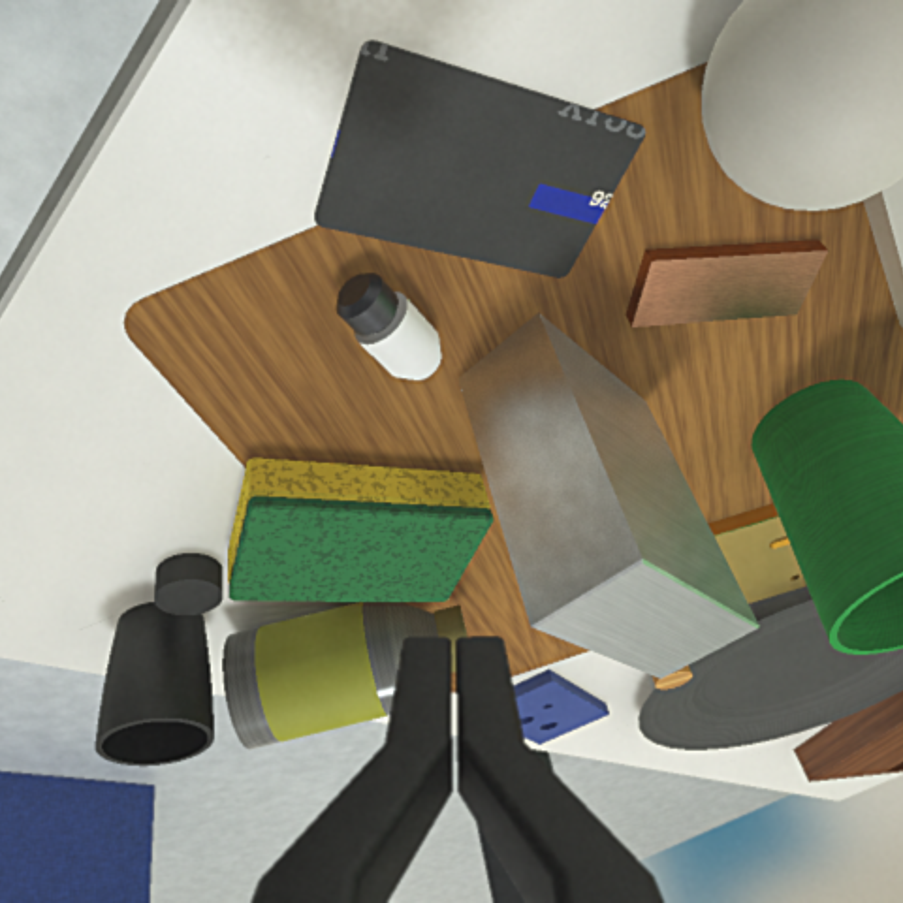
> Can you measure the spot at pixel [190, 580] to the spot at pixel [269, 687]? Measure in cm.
6
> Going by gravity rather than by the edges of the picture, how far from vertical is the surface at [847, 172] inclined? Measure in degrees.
70
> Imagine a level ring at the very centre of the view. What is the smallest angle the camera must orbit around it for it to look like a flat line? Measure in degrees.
40
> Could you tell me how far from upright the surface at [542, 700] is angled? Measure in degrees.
90
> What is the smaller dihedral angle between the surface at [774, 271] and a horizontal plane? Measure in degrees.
0
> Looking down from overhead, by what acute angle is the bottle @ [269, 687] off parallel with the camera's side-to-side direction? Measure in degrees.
8
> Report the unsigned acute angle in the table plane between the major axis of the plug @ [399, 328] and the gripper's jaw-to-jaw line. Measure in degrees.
59
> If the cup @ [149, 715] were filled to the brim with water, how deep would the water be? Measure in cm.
5
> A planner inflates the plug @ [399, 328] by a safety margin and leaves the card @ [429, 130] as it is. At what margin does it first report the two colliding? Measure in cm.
1
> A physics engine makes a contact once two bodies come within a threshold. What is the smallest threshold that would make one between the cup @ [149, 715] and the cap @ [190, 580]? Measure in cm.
1
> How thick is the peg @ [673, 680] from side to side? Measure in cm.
2
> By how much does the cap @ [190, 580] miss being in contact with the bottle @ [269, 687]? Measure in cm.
3
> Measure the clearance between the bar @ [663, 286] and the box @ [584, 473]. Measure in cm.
2
